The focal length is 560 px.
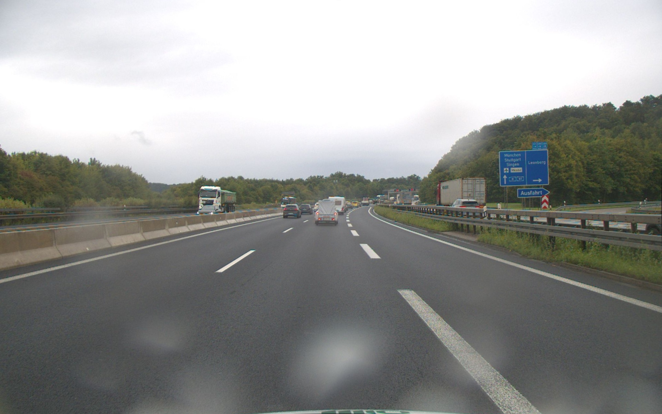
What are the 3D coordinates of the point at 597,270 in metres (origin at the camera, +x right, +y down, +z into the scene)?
(6.23, 1.52, 13.27)

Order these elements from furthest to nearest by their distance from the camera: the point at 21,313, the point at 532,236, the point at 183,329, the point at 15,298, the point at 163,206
the point at 163,206, the point at 532,236, the point at 15,298, the point at 21,313, the point at 183,329

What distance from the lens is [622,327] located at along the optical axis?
281 inches

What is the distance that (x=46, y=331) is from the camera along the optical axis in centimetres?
678

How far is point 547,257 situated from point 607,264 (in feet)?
11.7

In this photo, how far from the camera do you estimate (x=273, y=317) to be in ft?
25.2

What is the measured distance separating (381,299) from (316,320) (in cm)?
183

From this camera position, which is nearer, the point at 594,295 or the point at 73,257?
the point at 594,295

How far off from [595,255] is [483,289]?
4.99 meters

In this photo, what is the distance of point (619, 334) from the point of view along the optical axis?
6.78 metres

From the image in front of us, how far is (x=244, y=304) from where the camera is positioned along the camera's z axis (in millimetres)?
8651

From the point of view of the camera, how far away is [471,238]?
2490 centimetres

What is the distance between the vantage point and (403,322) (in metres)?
7.32

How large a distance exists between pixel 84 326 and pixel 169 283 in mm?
3750

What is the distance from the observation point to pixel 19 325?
22.9ft

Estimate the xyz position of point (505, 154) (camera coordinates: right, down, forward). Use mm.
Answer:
(20821, -5818, 68536)

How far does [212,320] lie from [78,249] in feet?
35.0

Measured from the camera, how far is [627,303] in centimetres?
897

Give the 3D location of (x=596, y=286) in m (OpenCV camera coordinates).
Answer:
(5.02, 1.53, 10.74)

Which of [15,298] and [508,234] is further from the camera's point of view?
[508,234]

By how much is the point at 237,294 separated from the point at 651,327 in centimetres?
632

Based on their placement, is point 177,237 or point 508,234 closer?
point 508,234

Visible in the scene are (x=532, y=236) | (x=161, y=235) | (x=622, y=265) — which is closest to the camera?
(x=622, y=265)
